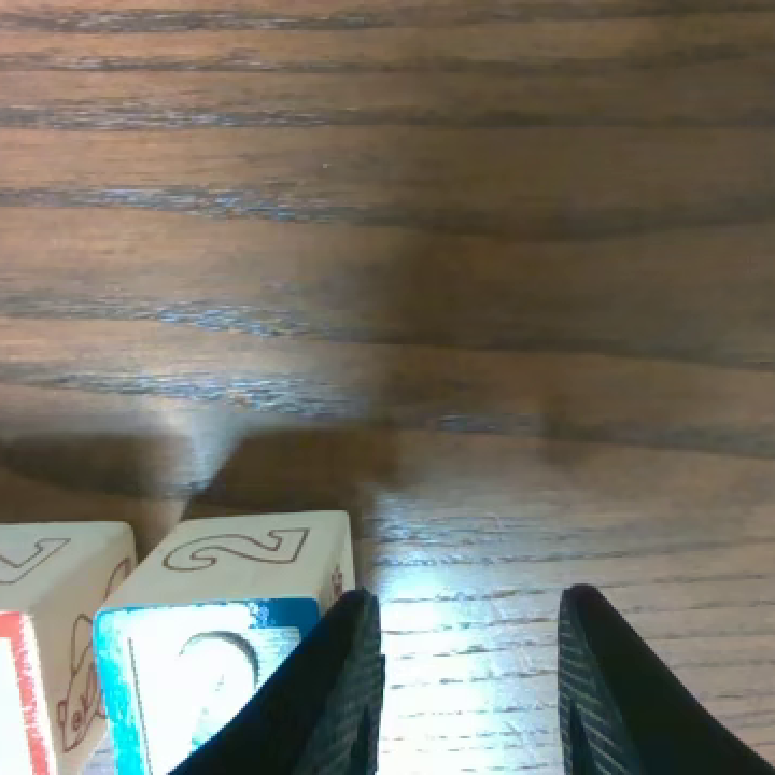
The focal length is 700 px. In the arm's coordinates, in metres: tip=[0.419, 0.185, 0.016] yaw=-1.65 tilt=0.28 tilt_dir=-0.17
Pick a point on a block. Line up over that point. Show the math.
Block: pixel (235, 588)
Where the gripper would land: (456, 564)
Gap right in the image ≈ -0.031 m
Gap up in the image ≈ 0.007 m (as if seen from straight overhead; perspective puts the point's pixel below the landing spot)
Image right, in the arm's axes = (cos(yaw), sin(yaw)) = (cos(-1.65), sin(-1.65)) = (-0.079, -0.997)
Image up, in the arm's axes = (-sin(yaw), cos(yaw)) = (0.997, -0.079)
Move = gap right × image right + gap up × image up = -0.031 × (-0.079, -0.997) + 0.007 × (0.997, -0.079) = (0.009, 0.030) m
Goal = tip + move = (0.419, 0.185) + (0.009, 0.030) = (0.428, 0.215) m
Distance to move = √(0.009² + 0.030²) = 0.031 m
Lined up before the move (within 0.02 m)? 0.031 ≥ 0.02, so no
